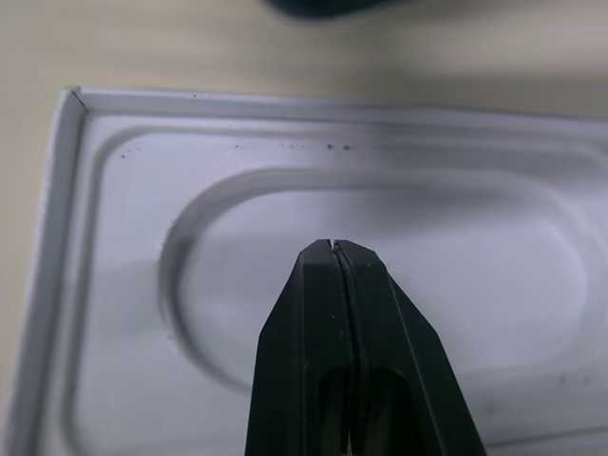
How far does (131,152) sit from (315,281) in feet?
0.242

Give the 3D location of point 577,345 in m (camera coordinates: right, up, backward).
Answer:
(0.085, -0.036, -0.114)

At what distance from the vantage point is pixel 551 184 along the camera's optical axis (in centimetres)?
13.2

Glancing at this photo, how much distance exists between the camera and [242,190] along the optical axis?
4.48 inches

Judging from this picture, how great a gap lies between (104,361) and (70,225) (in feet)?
0.121

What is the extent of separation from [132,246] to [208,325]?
0.030 meters

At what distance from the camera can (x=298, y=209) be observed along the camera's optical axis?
117 mm

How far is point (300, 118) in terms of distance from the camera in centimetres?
12.0

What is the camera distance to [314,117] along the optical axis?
12.0cm

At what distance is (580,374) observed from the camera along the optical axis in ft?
0.352

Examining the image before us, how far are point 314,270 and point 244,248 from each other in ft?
0.117

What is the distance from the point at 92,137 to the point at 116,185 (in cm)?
1.6

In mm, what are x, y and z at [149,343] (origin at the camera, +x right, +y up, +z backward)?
(-38, -29, -94)

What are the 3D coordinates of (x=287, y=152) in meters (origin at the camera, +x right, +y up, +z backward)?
(-0.004, 0.024, -0.118)

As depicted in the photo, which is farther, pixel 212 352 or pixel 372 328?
pixel 212 352

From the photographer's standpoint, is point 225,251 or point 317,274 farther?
point 225,251

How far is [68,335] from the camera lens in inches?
3.65

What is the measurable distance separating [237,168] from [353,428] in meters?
0.079

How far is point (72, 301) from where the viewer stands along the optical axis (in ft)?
0.314

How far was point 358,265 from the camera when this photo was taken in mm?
78
